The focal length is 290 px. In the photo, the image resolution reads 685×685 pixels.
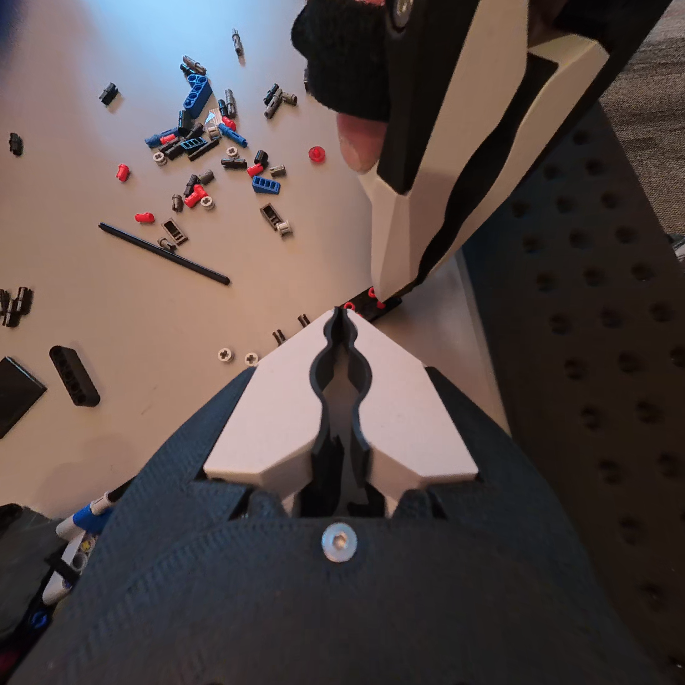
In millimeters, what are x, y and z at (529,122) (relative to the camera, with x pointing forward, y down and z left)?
(88, -67, -57)

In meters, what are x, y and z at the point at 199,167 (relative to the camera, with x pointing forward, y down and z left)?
(0.197, -0.120, 0.097)

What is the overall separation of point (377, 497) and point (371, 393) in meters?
0.08

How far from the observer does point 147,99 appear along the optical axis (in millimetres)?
215

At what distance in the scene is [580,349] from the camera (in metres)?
0.13

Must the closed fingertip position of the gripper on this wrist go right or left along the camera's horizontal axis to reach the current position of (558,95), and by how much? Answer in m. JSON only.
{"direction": "right", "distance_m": 0.064}

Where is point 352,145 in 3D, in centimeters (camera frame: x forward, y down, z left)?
(10.2, -7.0, -0.4)

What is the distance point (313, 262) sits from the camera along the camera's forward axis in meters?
0.17

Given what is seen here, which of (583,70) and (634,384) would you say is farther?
(634,384)

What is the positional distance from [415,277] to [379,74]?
6.7 centimetres

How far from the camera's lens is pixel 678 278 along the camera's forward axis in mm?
140

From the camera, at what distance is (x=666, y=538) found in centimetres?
11.1

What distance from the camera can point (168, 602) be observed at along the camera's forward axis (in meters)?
0.04

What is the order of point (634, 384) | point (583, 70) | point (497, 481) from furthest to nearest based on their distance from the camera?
point (634, 384) > point (583, 70) > point (497, 481)

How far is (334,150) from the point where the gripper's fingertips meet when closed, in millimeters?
125

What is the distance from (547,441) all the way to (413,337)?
0.08 meters

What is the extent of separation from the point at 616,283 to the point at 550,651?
0.537 feet

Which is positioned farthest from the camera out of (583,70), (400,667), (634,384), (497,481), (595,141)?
(595,141)

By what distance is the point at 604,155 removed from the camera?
0.16 metres

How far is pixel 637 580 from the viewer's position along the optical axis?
0.11 m

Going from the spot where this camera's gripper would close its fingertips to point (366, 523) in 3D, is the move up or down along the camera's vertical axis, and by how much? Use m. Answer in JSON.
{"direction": "down", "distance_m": 0.048}

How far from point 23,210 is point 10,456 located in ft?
0.52

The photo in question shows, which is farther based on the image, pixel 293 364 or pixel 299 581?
pixel 293 364

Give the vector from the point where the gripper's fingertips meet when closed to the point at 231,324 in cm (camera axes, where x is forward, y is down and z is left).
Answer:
(1.3, 0.5, 6.4)

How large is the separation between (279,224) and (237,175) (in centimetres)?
5.6

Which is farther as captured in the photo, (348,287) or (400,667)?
(348,287)

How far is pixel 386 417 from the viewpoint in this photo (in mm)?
77
